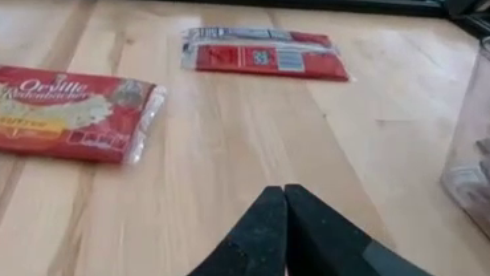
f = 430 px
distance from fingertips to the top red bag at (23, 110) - 27.4 centimeters.
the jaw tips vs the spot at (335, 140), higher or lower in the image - Lower.
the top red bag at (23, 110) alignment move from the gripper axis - 17.3 centimeters to the left, 4.4 centimeters down.
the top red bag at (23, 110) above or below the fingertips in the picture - Above.
